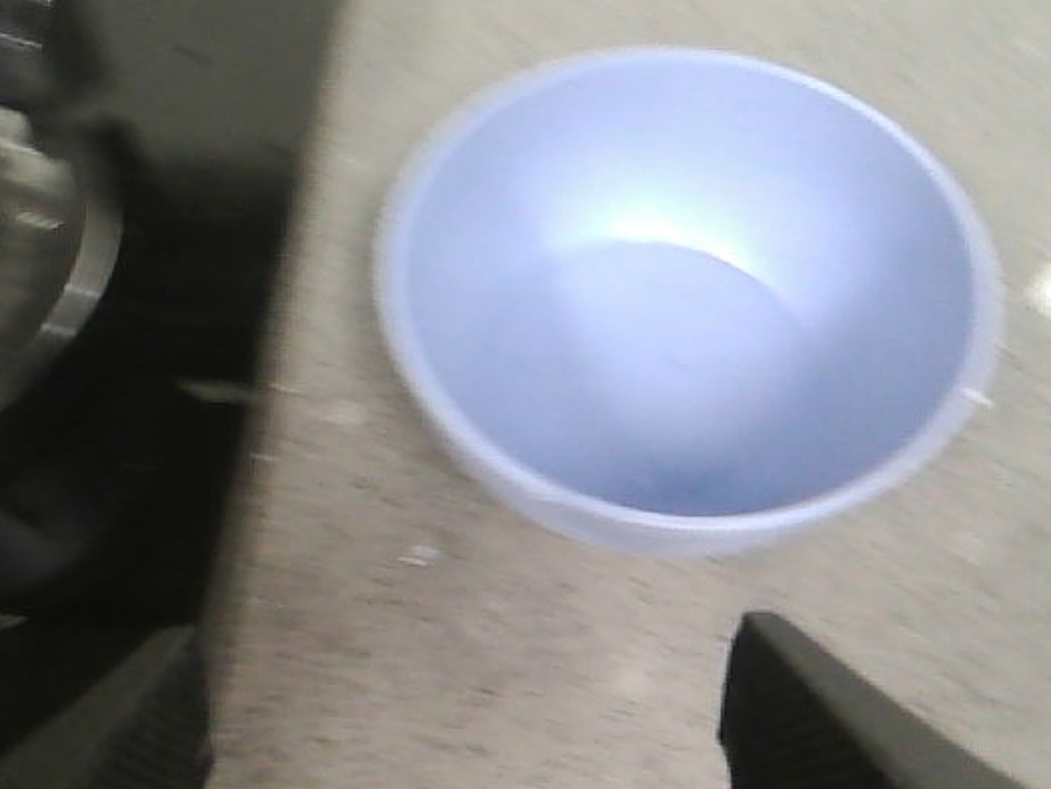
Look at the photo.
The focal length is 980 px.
The blue bowl is approximately 148 mm in width.
